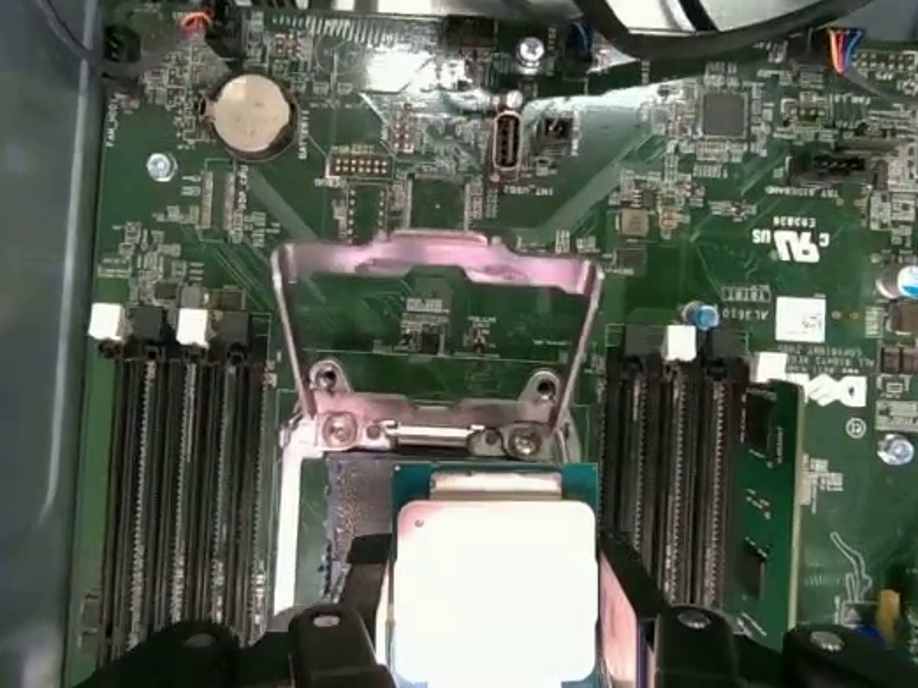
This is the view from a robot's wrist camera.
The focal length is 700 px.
Measure the width of the coin battery from the image. In millimeters, please. Leave out the unit.
23
what's the real distance the green memory stick seen at (765, 512) to the metal load plate seen at (442, 308)
In millimeters, please. Leave out the unit.
90
